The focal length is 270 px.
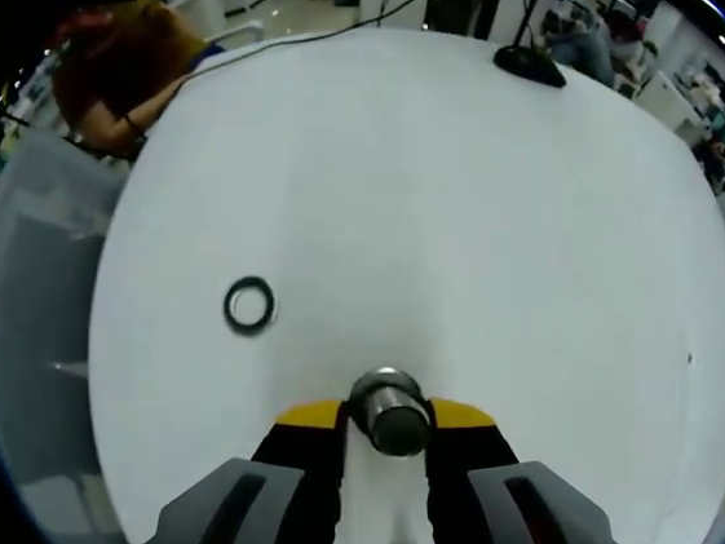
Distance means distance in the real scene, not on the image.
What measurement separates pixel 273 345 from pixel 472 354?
10.9 cm

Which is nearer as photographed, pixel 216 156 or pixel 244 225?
pixel 244 225

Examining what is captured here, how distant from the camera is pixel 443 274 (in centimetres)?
15.3

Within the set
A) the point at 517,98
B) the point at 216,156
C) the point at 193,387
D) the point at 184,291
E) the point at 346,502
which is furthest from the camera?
the point at 517,98

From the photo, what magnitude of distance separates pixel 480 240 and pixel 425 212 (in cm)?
3.9

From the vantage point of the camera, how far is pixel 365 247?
159mm

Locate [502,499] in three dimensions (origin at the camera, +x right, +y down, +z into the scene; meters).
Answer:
(0.031, 0.051, 0.039)

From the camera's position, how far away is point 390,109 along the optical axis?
0.20m

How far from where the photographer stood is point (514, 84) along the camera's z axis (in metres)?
0.23

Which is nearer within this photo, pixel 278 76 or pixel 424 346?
pixel 424 346

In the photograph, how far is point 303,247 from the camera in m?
0.16

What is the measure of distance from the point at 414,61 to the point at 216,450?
38.7 centimetres

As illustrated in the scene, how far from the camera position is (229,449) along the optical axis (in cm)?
12.1

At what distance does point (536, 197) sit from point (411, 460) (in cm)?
19.6

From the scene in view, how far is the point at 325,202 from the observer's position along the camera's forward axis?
171 mm

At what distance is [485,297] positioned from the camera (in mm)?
147

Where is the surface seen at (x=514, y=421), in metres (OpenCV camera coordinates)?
(0.086, 0.085, 0.121)

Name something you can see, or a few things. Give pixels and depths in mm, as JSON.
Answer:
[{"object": "large bolt", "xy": [389, 411], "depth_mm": 72}]
